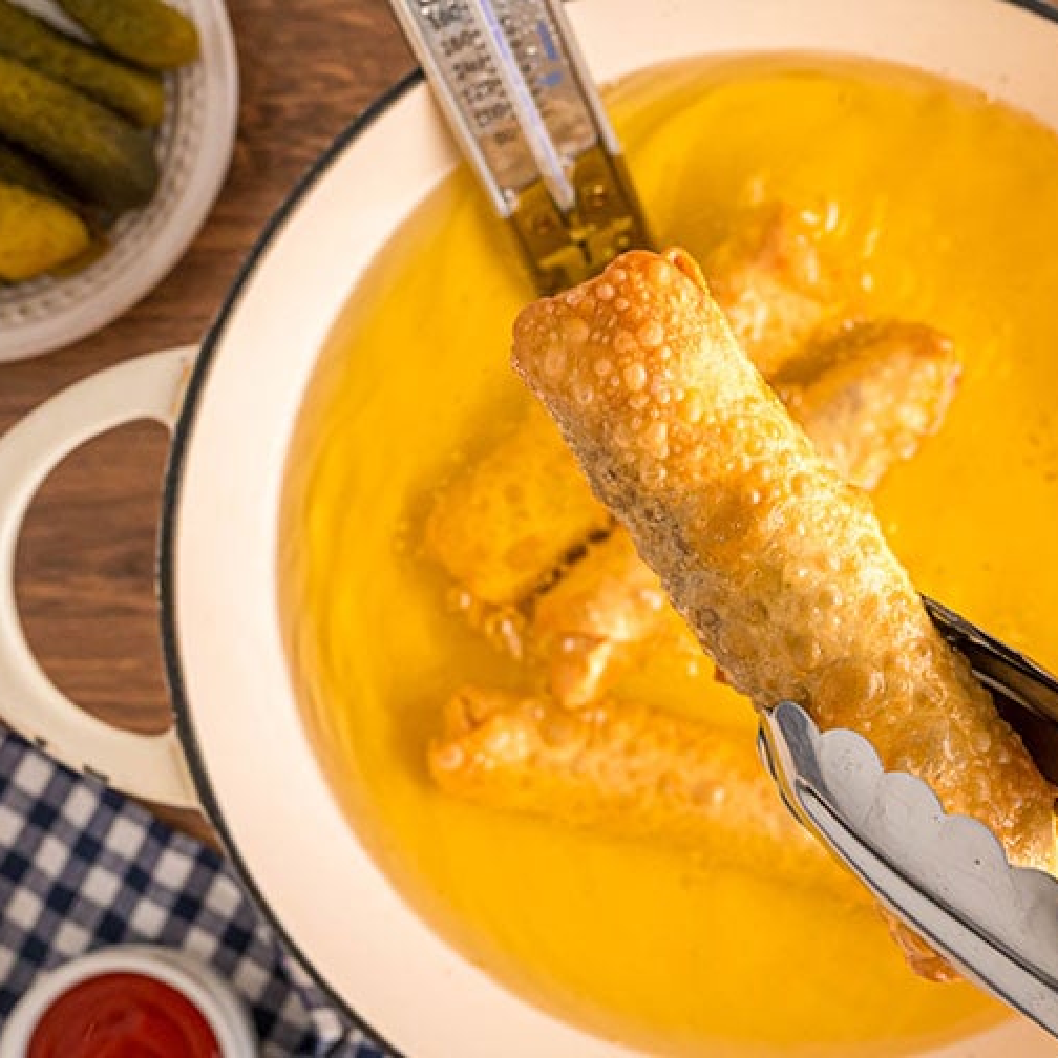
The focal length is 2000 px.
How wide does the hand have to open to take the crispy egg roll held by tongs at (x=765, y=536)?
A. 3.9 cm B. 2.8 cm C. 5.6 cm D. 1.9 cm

A

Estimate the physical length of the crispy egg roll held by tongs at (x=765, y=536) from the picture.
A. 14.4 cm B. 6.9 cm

A

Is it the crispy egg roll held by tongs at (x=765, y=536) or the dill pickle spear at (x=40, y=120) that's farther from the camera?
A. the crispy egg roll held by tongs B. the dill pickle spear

B

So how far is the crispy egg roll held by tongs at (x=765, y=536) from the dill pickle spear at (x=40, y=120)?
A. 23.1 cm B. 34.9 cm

A

